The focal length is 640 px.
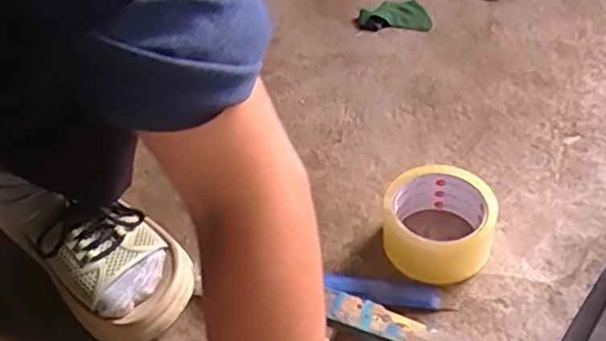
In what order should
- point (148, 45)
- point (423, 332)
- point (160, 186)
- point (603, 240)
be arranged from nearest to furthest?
point (148, 45) < point (423, 332) < point (603, 240) < point (160, 186)

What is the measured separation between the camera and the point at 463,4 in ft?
2.696

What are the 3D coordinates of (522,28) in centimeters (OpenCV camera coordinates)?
(26.9, -17.4, 78.1)

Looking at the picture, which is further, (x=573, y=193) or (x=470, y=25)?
(x=470, y=25)

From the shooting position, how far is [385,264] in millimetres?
570

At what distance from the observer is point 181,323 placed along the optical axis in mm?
541

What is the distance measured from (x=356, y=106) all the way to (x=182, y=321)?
0.999ft

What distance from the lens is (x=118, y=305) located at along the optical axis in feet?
1.686

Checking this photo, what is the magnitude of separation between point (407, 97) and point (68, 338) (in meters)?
0.425

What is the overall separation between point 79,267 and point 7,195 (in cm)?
8.6

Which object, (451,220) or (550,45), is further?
(550,45)

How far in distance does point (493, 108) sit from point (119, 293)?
0.432 meters

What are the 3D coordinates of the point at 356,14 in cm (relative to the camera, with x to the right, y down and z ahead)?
(7.0, -20.3, 83.2)

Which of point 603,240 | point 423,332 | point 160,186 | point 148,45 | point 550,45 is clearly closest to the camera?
point 148,45

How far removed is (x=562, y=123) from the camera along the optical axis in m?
0.668

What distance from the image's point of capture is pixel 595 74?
708 mm

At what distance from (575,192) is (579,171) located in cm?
2.8

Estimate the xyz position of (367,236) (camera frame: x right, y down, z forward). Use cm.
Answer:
(6.0, 6.1, 59.0)

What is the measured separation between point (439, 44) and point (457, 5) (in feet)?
0.264

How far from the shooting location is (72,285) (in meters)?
0.525

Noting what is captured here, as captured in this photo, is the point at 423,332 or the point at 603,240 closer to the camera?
the point at 423,332

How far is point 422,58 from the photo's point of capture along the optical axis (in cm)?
76.7

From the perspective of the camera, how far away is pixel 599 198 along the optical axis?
0.593 metres
